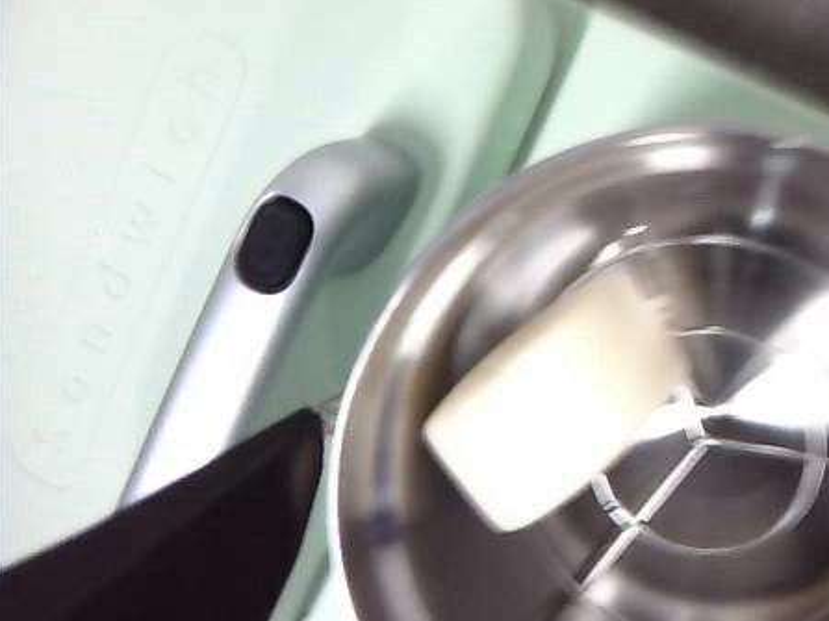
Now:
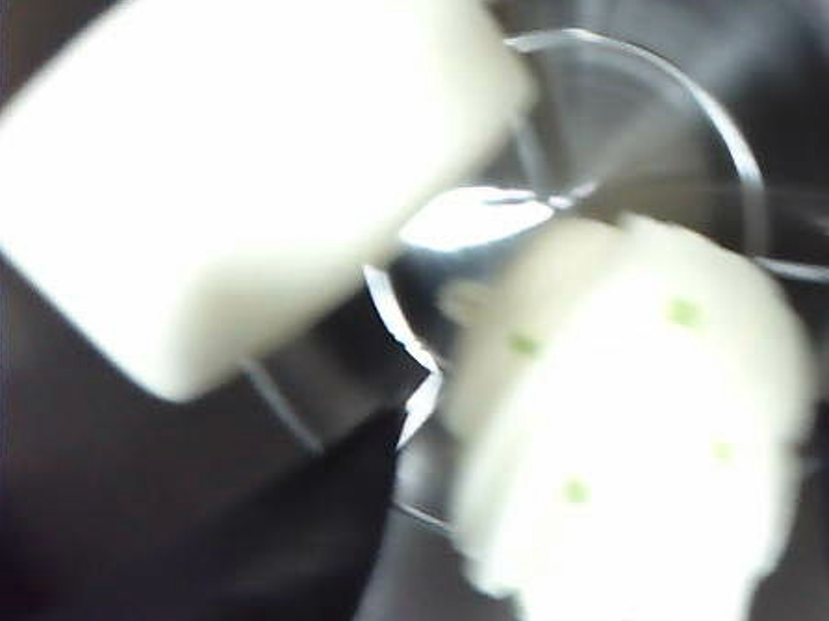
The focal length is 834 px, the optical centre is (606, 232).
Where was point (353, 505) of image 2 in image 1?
on the gripper
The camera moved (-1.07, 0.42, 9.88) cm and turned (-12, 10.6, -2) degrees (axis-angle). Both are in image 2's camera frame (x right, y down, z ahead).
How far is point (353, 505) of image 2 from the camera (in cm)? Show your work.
In image 1: it moves with the camera, so can't triangulate
Depth ≈ 10.3 cm
